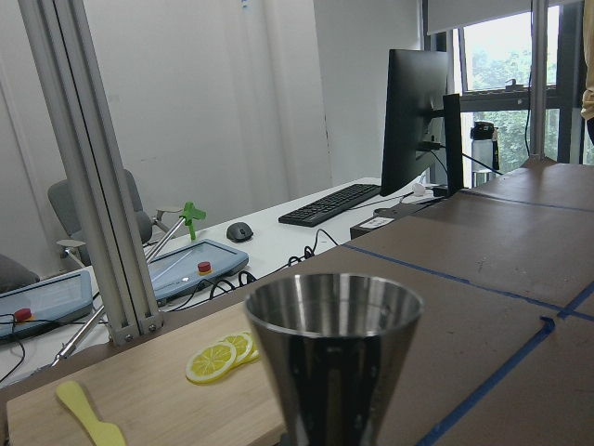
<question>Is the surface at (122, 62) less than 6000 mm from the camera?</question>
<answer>yes</answer>
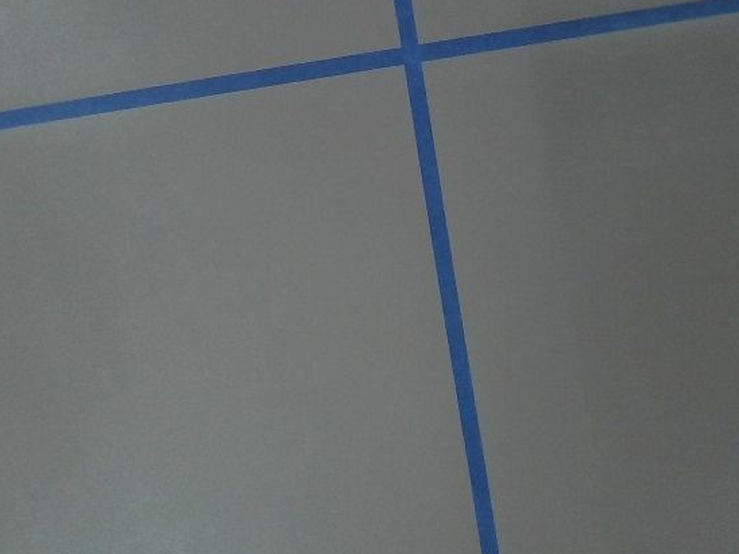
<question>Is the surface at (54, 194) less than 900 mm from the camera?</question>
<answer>yes</answer>
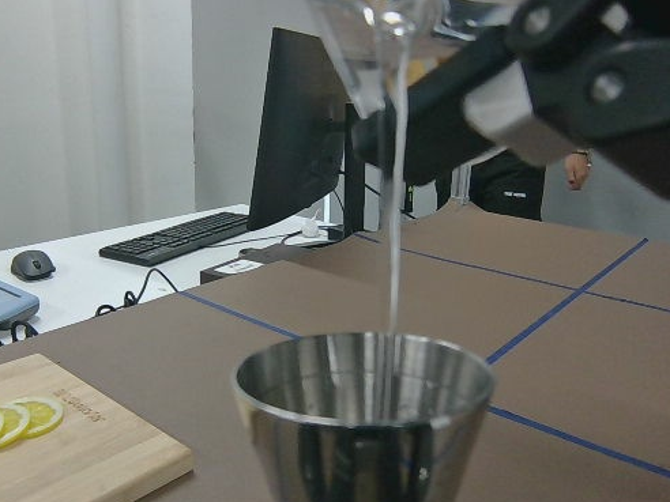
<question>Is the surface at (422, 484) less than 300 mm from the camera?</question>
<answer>yes</answer>
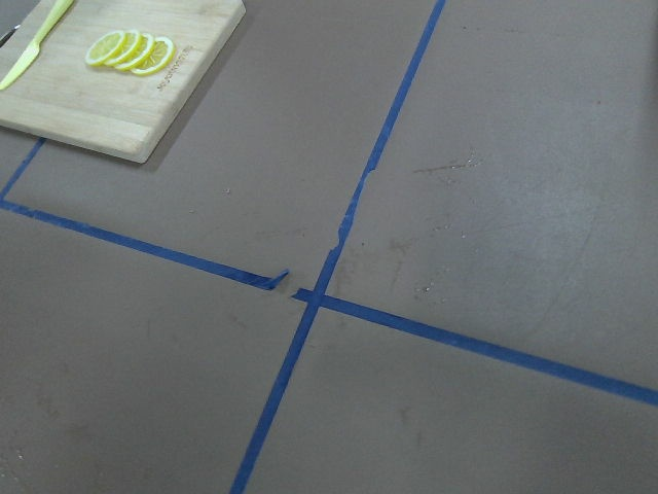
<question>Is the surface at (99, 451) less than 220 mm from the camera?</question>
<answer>no</answer>
